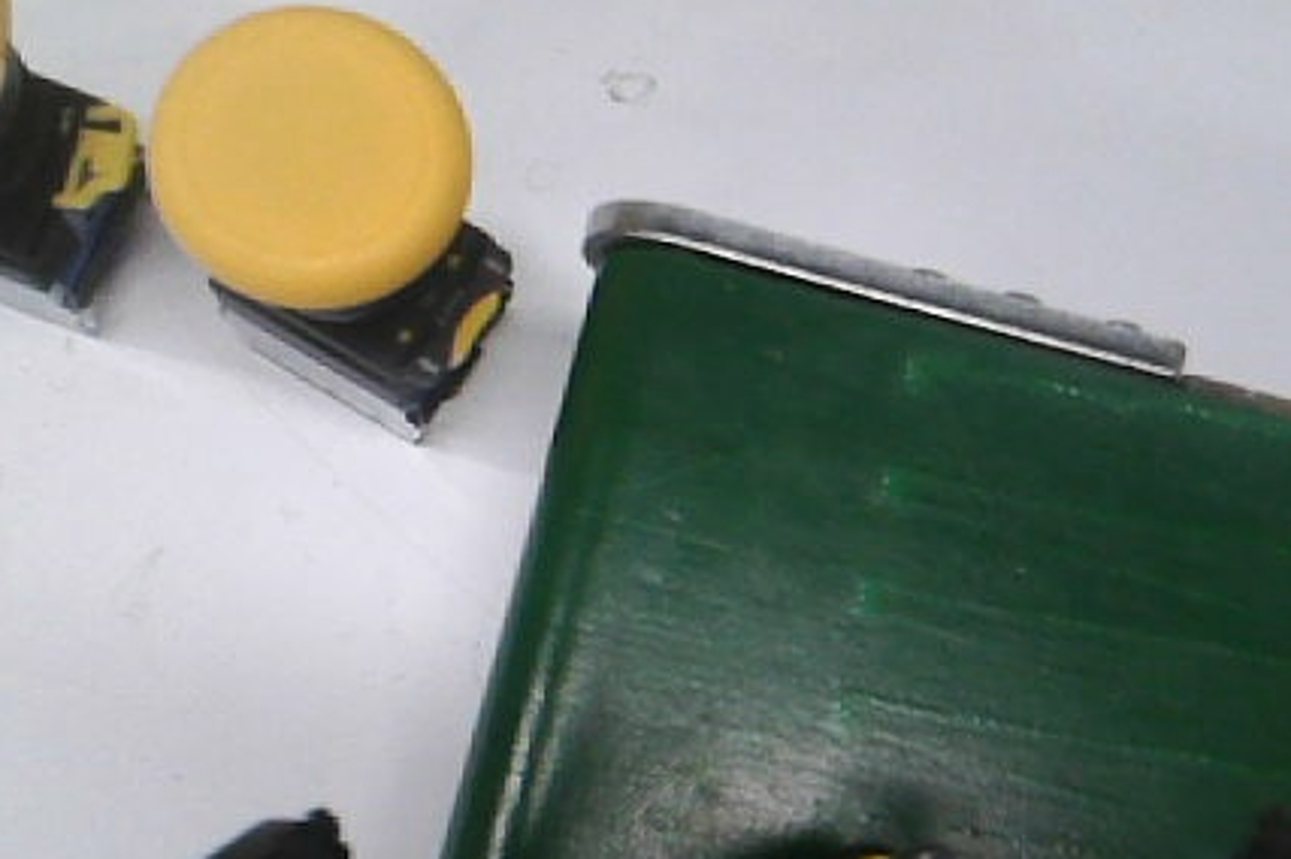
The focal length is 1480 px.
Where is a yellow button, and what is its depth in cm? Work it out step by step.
Location: (312, 140)
Edges: (152, 136), (469, 181)
Span in pixels = sqrt((469 - 152)^2 + (181 - 136)^2) = 320 px
Actual span: about 3.8 cm
Distance = focal length * actual span / span in pixels = 1480 * 3.8 / 320 = 17.6 cm
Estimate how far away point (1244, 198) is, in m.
0.284
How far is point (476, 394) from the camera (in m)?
0.257
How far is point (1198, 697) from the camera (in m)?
0.196
